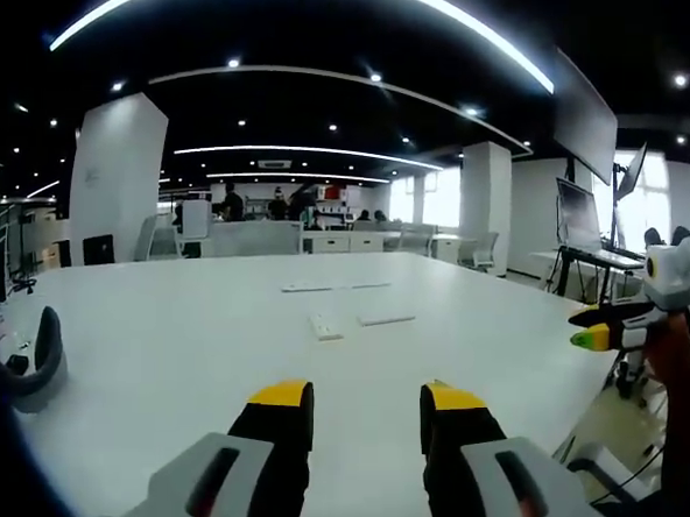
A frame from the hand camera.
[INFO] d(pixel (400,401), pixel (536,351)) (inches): 9.6
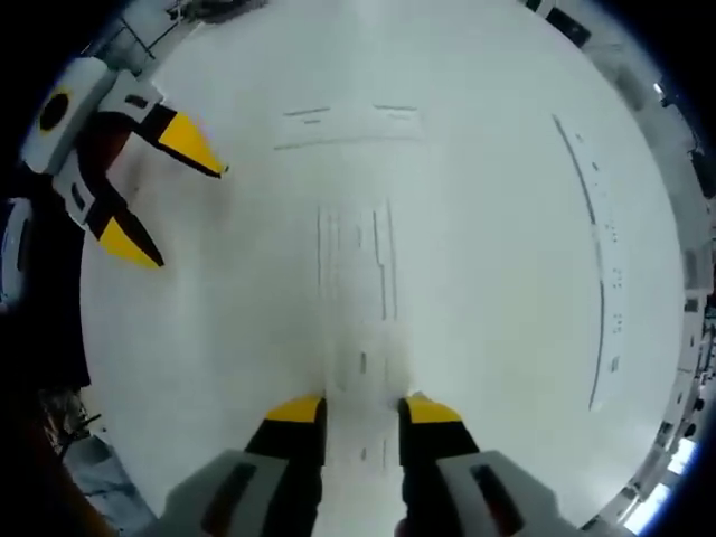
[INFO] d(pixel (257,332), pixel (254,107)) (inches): 6.5
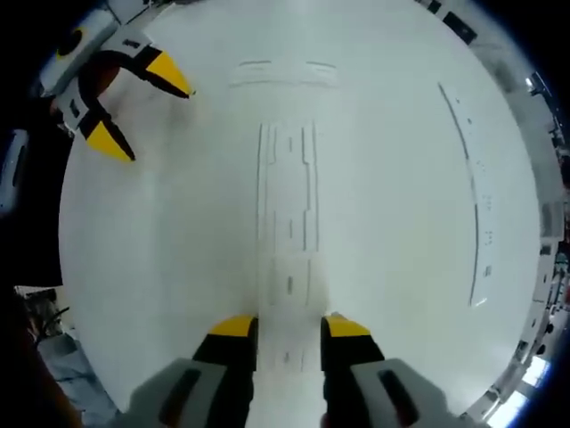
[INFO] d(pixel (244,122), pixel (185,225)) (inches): 3.4
